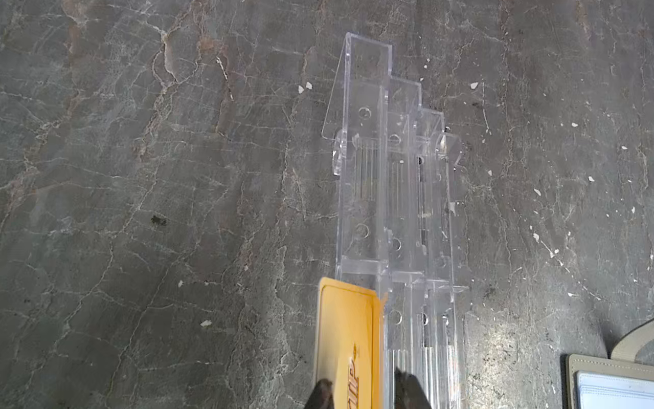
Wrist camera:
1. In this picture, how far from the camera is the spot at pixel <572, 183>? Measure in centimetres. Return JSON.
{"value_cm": 27.8}
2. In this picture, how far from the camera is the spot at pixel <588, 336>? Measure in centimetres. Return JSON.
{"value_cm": 23.8}
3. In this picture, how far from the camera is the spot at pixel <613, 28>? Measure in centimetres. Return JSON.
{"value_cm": 34.9}
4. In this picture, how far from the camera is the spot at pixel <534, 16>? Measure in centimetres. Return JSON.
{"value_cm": 33.2}
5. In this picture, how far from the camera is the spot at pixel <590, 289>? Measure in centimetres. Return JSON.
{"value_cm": 25.0}
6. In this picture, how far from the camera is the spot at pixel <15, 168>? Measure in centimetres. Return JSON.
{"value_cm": 22.0}
